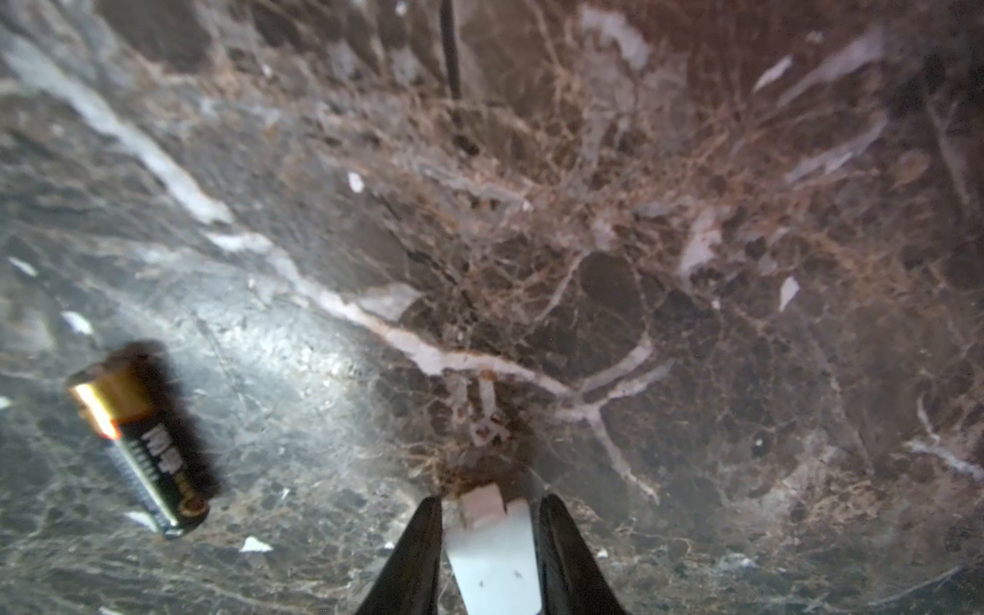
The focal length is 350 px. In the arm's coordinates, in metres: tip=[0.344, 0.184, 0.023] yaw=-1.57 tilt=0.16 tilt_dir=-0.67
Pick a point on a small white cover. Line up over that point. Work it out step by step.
Small white cover: pixel (495, 560)
Going straight down, the gripper lands at: (482, 503)
Offset right in the image: about 0.004 m
Offset up in the image: about -0.019 m
Image right, in the arm's axes = (cos(yaw), sin(yaw)) = (cos(-1.57), sin(-1.57)) = (0.001, -1.000)
Image up, in the arm's axes = (-sin(yaw), cos(yaw)) = (1.000, 0.001)
Move = offset right * image right + offset up * image up = 0.004 * (0.001, -1.000) + (-0.019) * (1.000, 0.001) = (-0.019, -0.004) m
New position = tip + move = (0.344, 0.184) + (-0.019, -0.004) = (0.325, 0.180) m
Distance to move = sqrt((-0.019)^2 + (-0.004)^2) = 0.019 m
Already lined up (within 0.02 m)? 0.019 < 0.02, so yes
